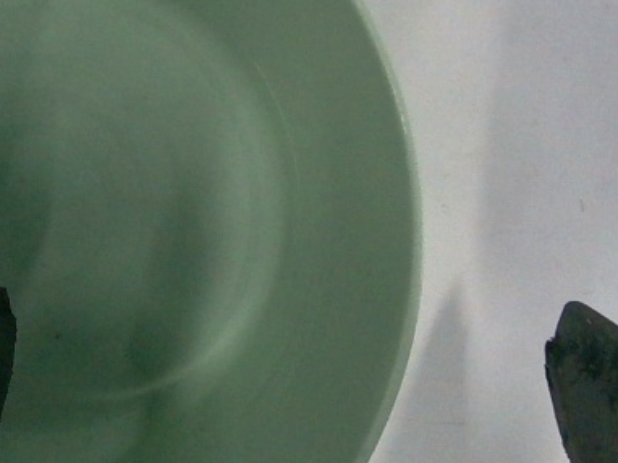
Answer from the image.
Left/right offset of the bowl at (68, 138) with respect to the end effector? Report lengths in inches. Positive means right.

-1.5

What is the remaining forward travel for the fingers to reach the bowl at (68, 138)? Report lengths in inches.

1.2

